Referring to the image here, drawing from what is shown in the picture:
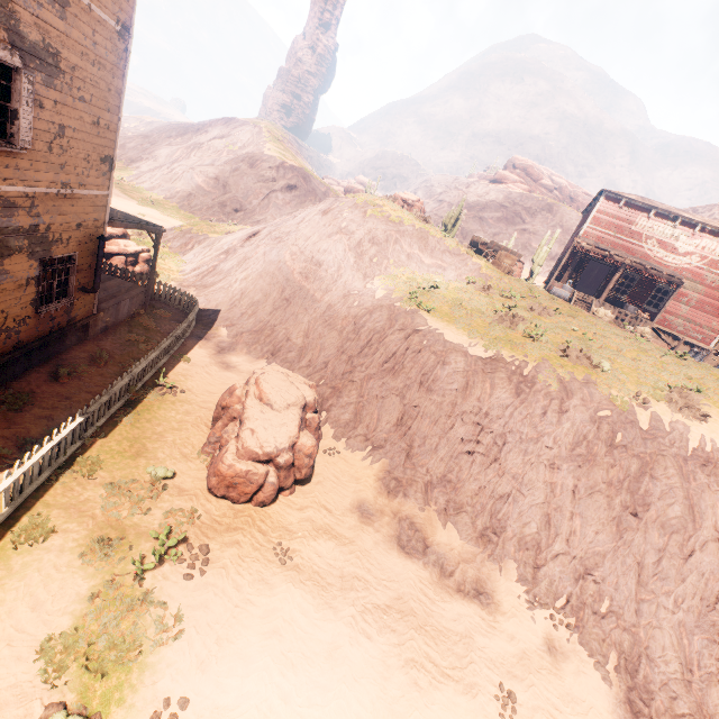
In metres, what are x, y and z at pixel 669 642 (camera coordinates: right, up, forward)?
(7.48, -6.83, 8.69)

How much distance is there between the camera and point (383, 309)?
15.5 metres

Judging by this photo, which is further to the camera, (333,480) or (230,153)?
(230,153)

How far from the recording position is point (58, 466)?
7.88m

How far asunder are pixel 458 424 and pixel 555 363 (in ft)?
14.4

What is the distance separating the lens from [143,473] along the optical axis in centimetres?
852

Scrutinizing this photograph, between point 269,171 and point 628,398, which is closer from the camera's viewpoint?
point 628,398

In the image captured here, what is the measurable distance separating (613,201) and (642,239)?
299 centimetres

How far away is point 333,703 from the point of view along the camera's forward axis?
599 cm

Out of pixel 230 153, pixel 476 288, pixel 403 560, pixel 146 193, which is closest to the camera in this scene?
pixel 403 560

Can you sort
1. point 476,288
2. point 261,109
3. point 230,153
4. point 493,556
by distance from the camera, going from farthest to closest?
point 261,109, point 230,153, point 476,288, point 493,556

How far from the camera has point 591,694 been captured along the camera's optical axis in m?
7.90

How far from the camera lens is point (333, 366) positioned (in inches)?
580

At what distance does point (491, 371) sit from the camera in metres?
12.5

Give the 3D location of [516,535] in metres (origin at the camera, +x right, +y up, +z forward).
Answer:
(4.56, -5.11, 10.45)

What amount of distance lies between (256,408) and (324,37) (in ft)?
278

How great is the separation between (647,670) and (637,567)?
2.15 meters

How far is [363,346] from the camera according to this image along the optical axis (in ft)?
48.0

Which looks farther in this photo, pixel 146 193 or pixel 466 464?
pixel 146 193

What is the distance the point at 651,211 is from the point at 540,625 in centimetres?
2462

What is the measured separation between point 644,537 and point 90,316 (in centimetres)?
1786

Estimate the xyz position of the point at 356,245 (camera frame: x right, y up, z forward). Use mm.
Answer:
(-143, 5789, 18250)

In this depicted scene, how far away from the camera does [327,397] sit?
45.1 ft
